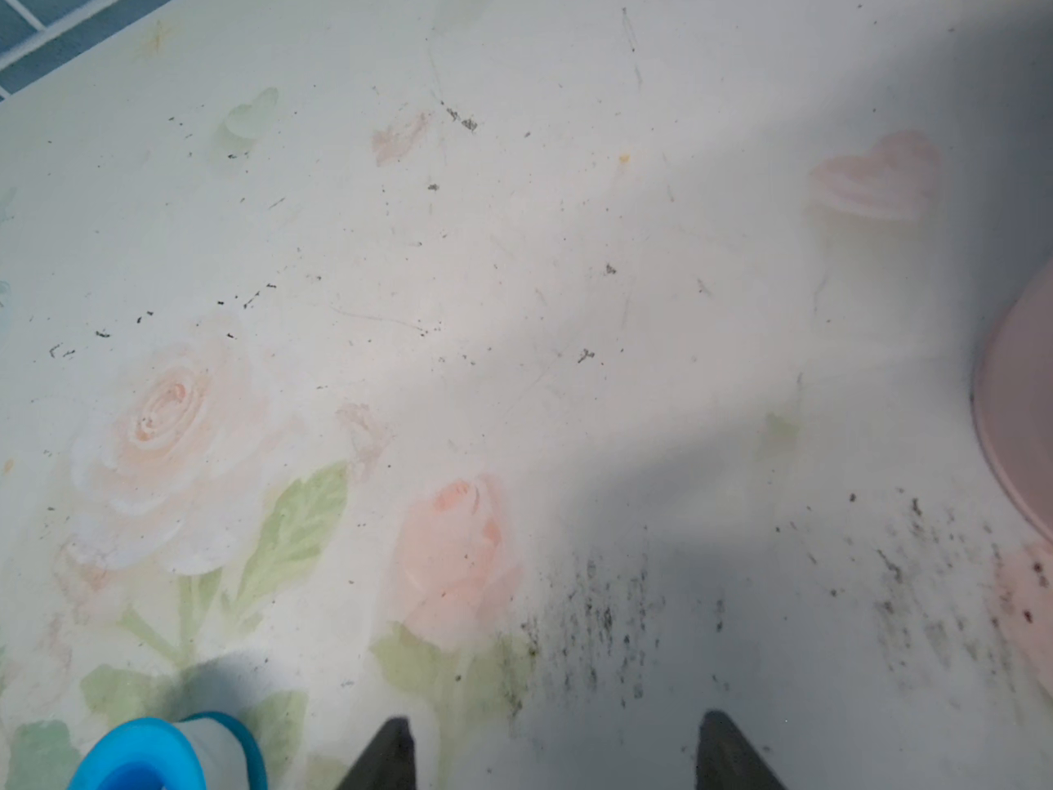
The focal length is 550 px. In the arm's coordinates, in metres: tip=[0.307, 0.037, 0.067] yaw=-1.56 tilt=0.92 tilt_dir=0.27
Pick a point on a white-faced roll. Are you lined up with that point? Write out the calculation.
White-faced roll: at (176, 766)
Going straight down, the gripper lands at: (612, 716)
Gap right in the picture ≈ -0.119 m
Gap up in the picture ≈ -0.014 m
Picture right, in the arm's axes = (cos(yaw), sin(yaw)) = (cos(-1.56), sin(-1.56)) = (0.011, -1.000)
Picture up, in the arm's axes = (-sin(yaw), cos(yaw)) = (1.000, 0.011)
Move = gap right × picture right + gap up × picture up = -0.119 × (0.011, -1.000) + (-0.014) × (1.000, 0.011) = (-0.015, 0.119) m
Target = tip + move = (0.307, 0.037) + (-0.015, 0.119) = (0.292, 0.156) m
Length of the move = √((-0.015)² + 0.119²) = 0.120 m
Lined up (within 0.02 m)? 0.120 ≥ 0.02, so no
